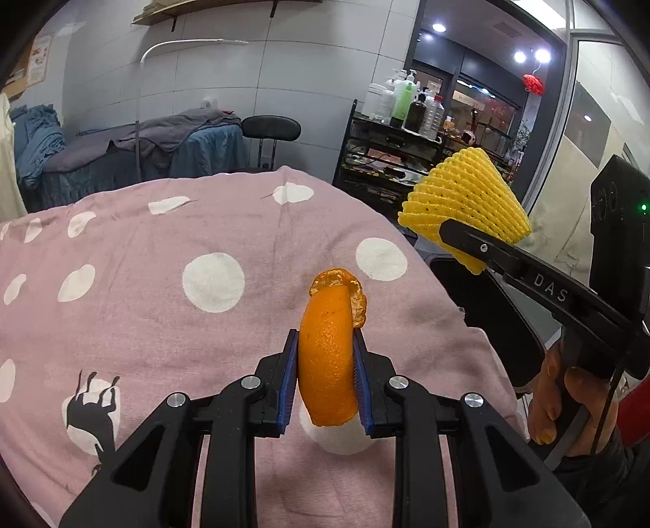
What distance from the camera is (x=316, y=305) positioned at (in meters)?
0.125

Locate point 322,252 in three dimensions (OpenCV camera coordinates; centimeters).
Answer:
(-0.4, -2.3, 28.9)

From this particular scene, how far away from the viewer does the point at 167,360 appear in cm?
16.5

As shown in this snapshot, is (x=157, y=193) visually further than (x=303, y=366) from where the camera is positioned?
Yes

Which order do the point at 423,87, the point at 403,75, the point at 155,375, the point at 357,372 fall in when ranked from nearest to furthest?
the point at 357,372 → the point at 155,375 → the point at 423,87 → the point at 403,75

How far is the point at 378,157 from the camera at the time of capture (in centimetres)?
72.4

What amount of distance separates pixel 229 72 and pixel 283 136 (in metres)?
0.555

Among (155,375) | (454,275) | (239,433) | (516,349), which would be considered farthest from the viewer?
(454,275)

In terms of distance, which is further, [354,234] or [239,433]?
[354,234]

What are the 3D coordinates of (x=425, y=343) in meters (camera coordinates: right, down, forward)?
(0.087, 0.062, 0.201)

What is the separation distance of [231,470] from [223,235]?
0.902 ft

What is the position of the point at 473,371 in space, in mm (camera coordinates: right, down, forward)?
(133, 89, 184)

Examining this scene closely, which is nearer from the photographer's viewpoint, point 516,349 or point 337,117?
point 516,349

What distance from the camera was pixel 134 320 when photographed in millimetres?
179

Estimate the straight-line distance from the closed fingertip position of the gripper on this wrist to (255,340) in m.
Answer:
0.117

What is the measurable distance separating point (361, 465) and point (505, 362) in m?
0.445

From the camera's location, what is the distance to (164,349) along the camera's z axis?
0.561 ft

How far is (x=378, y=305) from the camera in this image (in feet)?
0.826

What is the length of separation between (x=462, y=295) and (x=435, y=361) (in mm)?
387

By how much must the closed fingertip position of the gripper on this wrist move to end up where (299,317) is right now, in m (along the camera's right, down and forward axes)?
(-0.027, 0.011, 0.122)

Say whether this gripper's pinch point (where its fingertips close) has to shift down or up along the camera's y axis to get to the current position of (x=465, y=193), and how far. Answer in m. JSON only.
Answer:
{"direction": "up", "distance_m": 0.091}

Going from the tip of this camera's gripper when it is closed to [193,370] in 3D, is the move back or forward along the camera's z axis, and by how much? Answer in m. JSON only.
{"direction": "forward", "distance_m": 0.042}

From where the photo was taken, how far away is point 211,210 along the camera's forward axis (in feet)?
1.014

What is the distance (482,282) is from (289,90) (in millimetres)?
1258

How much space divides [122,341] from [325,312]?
187mm

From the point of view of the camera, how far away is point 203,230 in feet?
0.918

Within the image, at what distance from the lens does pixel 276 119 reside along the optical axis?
107.9 centimetres
